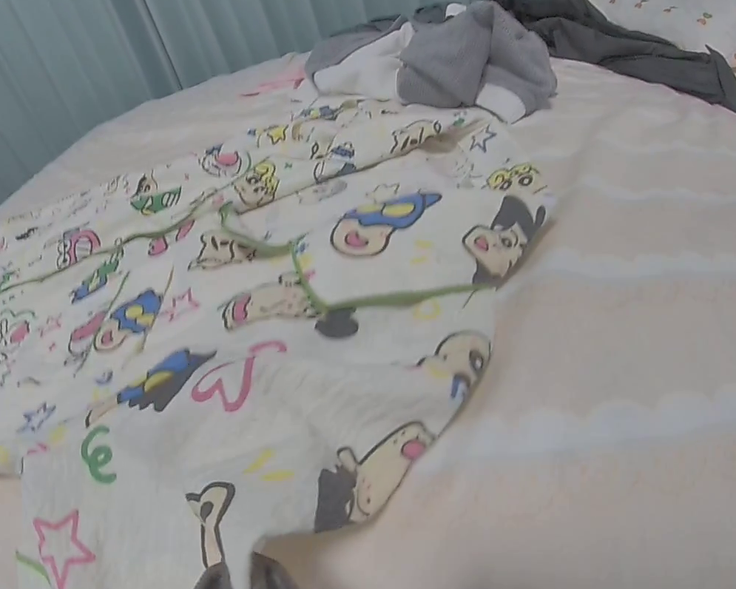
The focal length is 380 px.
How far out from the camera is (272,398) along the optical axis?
119 millimetres

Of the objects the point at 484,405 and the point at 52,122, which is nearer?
the point at 484,405

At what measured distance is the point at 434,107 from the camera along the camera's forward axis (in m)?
0.414

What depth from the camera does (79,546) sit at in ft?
0.258

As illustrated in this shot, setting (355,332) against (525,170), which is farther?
(525,170)

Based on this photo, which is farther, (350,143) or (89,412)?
(350,143)

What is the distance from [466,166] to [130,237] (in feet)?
0.840

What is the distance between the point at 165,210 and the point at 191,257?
12.9 cm

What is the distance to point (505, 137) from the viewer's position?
0.267 m

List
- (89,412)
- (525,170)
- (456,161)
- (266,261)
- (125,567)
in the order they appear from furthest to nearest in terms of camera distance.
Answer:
(456,161), (525,170), (266,261), (89,412), (125,567)

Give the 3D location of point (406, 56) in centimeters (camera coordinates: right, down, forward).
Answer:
(5.6, -25.9, 41.0)

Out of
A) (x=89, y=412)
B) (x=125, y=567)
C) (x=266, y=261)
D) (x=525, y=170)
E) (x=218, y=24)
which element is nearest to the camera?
(x=125, y=567)

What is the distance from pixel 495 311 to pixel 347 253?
7.0cm

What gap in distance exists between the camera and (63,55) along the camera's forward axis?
1.135 m

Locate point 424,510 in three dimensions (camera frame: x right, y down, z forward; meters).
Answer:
(0.021, 0.064, 0.109)

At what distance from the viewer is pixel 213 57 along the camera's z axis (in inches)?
52.06

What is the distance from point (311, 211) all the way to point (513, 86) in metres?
0.253

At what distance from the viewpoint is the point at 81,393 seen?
147 millimetres

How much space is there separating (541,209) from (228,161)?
0.893 ft

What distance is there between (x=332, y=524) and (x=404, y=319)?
0.288 feet

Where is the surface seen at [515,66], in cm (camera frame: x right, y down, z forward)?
(15.4, -21.9, 36.4)

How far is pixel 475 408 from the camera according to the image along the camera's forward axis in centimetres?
13.5

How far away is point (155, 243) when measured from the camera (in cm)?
24.7
